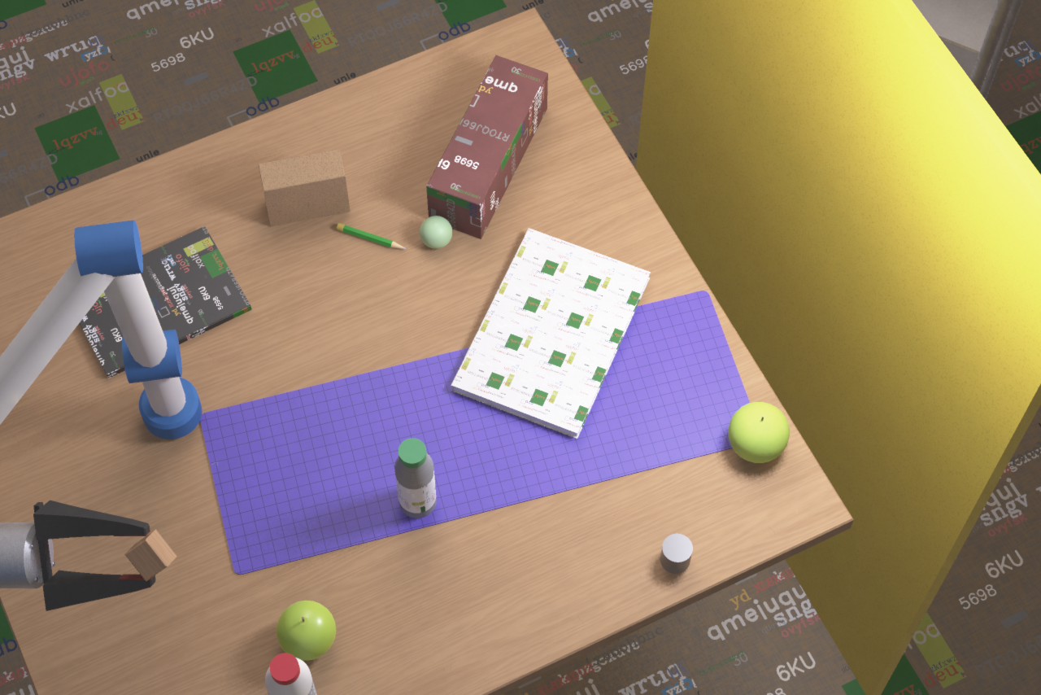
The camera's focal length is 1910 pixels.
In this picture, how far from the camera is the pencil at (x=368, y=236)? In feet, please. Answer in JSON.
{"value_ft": 7.6}
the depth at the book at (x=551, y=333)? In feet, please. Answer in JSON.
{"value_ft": 7.4}
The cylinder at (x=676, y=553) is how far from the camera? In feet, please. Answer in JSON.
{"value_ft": 6.9}
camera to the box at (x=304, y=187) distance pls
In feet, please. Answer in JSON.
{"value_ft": 7.5}
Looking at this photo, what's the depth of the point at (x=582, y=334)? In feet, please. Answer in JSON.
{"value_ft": 7.4}
